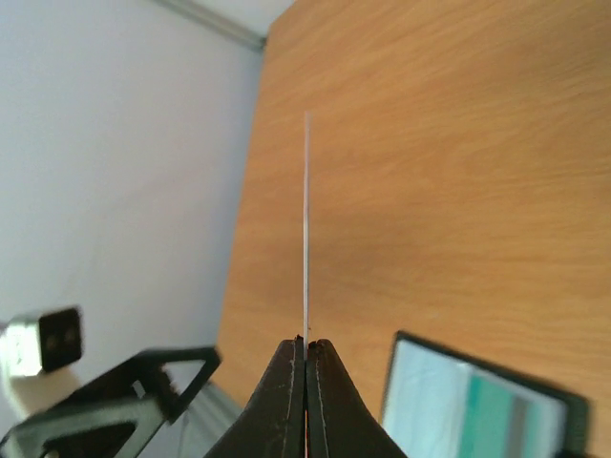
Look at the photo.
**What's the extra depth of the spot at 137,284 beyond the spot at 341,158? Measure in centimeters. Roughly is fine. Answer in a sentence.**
The depth offset of the spot at 137,284 relative to the spot at 341,158 is 20 centimeters.

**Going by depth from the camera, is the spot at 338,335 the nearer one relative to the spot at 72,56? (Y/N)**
Y

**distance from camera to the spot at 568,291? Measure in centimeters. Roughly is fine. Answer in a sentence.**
The photo places the spot at 568,291 at a depth of 25 centimeters.

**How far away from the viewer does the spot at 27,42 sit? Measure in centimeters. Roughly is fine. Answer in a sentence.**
The spot at 27,42 appears at a camera distance of 59 centimeters.

